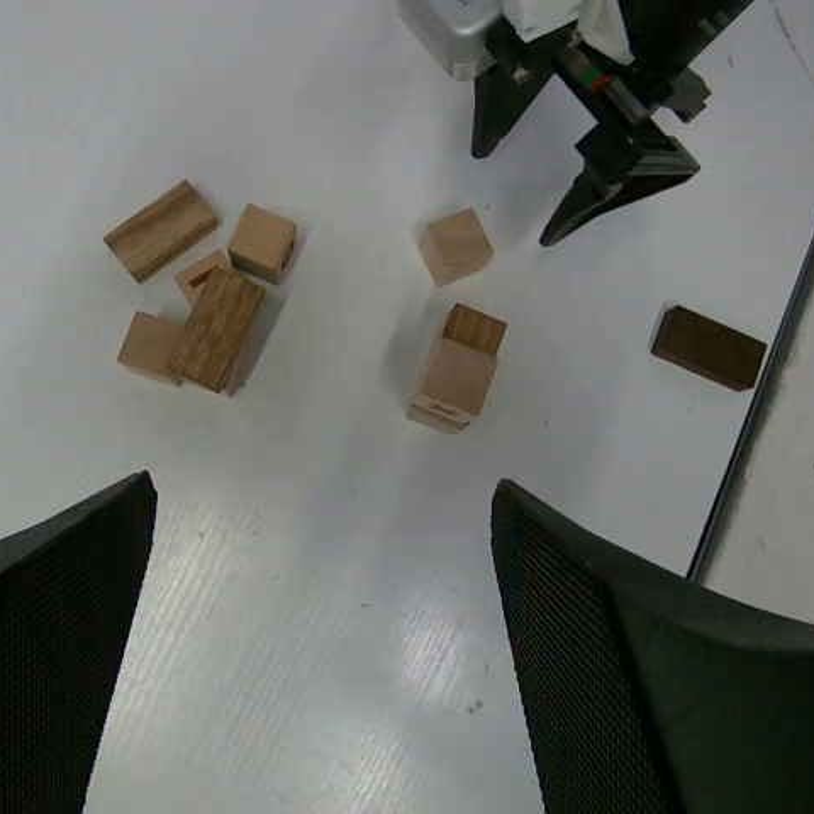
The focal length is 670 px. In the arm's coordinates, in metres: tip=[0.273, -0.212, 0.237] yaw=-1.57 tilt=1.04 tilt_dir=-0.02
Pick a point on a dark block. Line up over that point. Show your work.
Dark block: pixel (709, 348)
Going straight down, the gripper lands at: (322, 506)
Error right in the picture ≈ 0.226 m
Error up in the picture ≈ 0.093 m
Picture right, in the arm's axes = (cos(yaw), sin(yaw)) = (cos(-1.57), sin(-1.57)) = (0.001, -1.000)
Picture up, in the arm's axes = (-sin(yaw), cos(yaw)) = (1.000, 0.001)
Move = error right * picture right + error up * picture up = 0.226 * (0.001, -1.000) + 0.093 * (1.000, 0.001) = (0.093, -0.226) m
Goal = tip + move = (0.273, -0.212) + (0.093, -0.226) = (0.366, -0.438) m
Length of the move = sqrt(0.093^2 + (-0.226)^2) = 0.244 m
Already lined up (within 0.02 m)? 0.244 >= 0.02, so no
